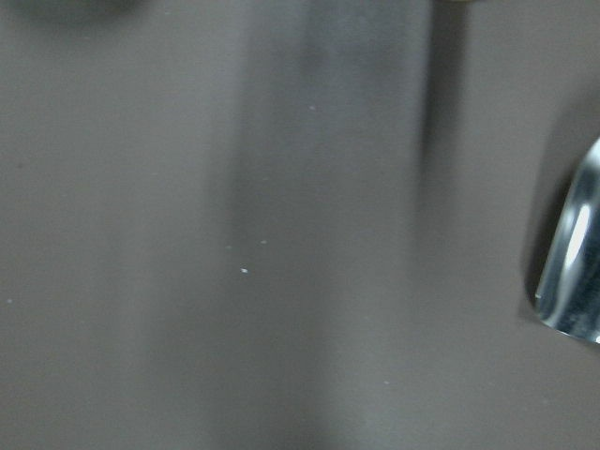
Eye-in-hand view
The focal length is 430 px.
Prompt: Work out how far the surface at column 79, row 232 is from the camera's viewpoint. Use cm.
Response: 30.4

Prompt: How far from the surface at column 558, row 19 is the surface at column 158, row 170 (cm)?
Response: 28.8

Prompt: Find out if the surface at column 558, row 19 is farther than 19 centimetres from the camera
Yes or no?
Response: yes

